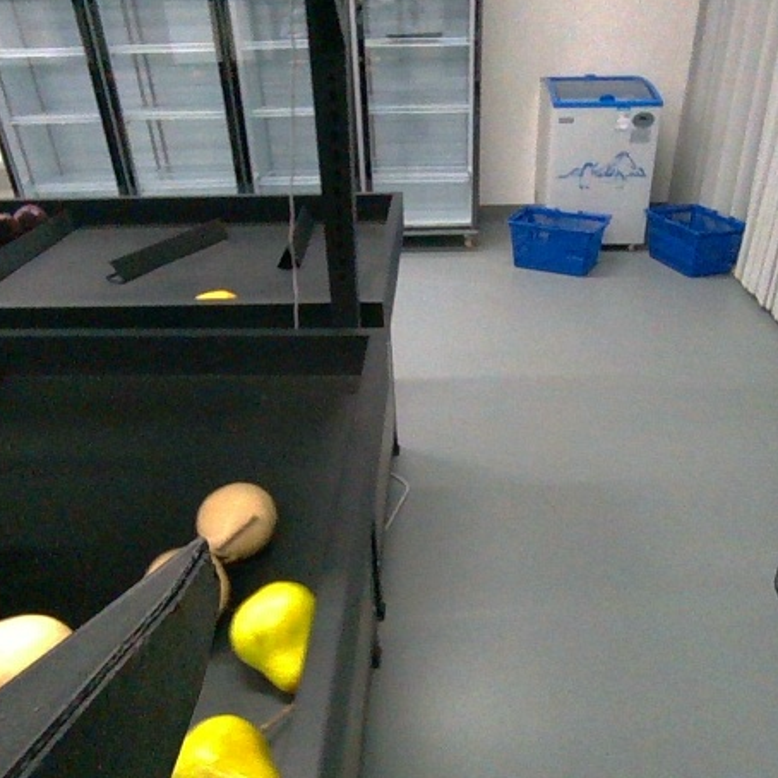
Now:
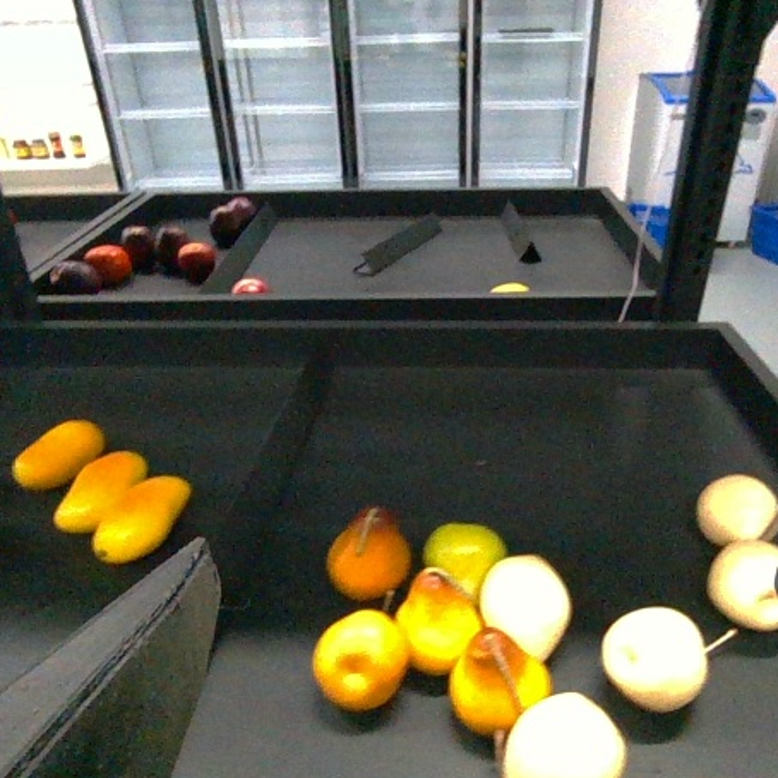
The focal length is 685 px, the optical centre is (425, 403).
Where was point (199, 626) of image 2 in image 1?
on the gripper
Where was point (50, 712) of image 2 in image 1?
on the gripper
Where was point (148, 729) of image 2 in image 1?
on the gripper
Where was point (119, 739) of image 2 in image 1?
on the gripper
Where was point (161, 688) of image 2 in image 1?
on the gripper
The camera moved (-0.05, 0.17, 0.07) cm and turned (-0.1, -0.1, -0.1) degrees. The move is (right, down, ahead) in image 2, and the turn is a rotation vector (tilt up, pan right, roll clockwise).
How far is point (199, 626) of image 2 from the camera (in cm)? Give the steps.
In image 1: it moves with the camera, so can't triangulate
Depth by eye ≈ 9.4 cm
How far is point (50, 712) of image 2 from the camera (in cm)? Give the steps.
In image 1: it moves with the camera, so can't triangulate
Depth by eye ≈ 6.7 cm
